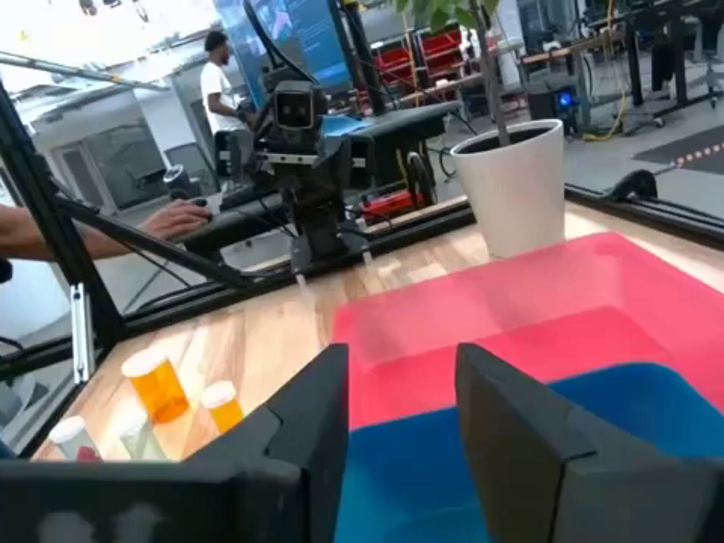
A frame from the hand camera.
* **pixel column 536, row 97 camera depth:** 4721 mm
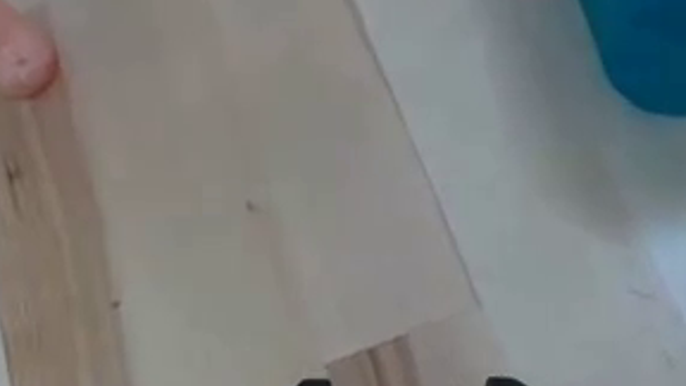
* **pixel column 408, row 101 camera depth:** 225 mm
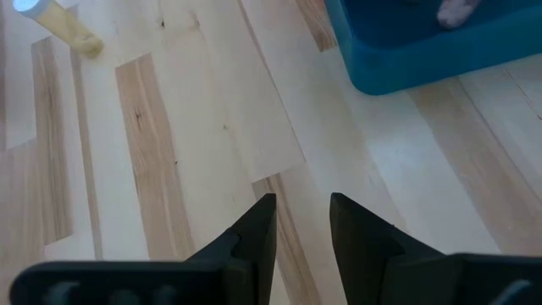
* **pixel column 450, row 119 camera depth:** 189 mm
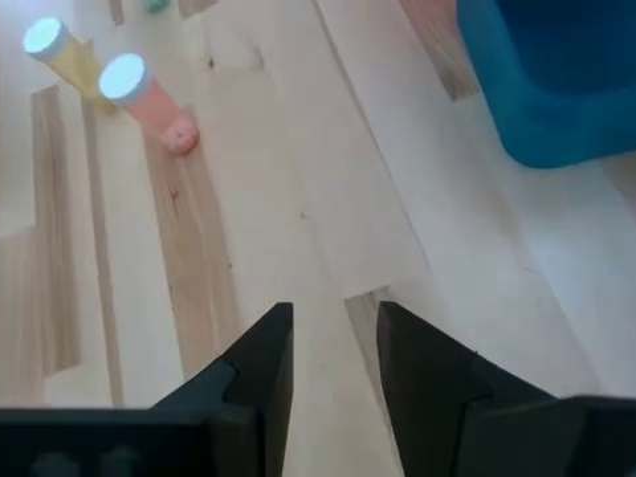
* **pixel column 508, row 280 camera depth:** 196 mm
